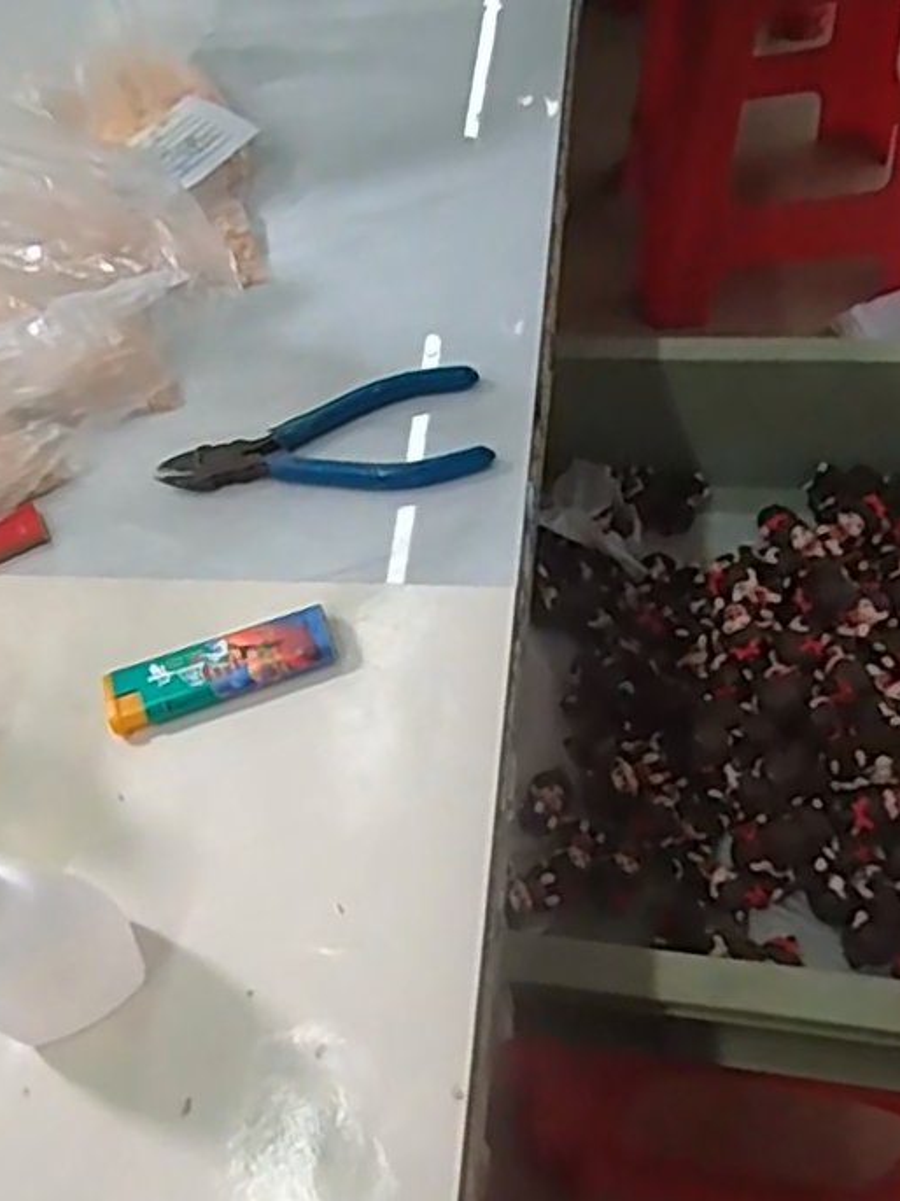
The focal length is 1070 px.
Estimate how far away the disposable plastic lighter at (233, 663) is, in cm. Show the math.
Edge pixels: (105, 710), (331, 632)
True size parallel to the image plane ≈ 8.1 cm
Size in pixels = √((331 - 105)² + (710 - 632)²) = 239 px
Depth = focal length × true size / size in pixels = 1070 × 8.1 / 239 = 36.3 cm
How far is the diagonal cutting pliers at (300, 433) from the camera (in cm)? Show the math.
Edge pixels: (158, 479), (493, 453)
True size parallel to the image plane ≈ 13.0 cm
Size in pixels = √((493 - 158)² + (479 - 453)²) = 336 px
Depth = focal length × true size / size in pixels = 1070 × 13.0 / 336 = 41.4 cm
